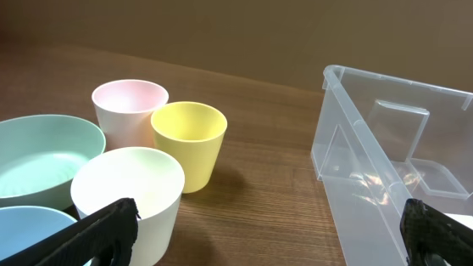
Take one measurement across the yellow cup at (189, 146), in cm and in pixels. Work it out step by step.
True size: about 6.6 cm
Opposite edges: (153, 134), (217, 156)
Size in pixels = sqrt((217 - 153)^2 + (156 - 134)^2) = 68 px
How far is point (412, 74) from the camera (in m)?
0.626
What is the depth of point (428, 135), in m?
0.462
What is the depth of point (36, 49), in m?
0.519
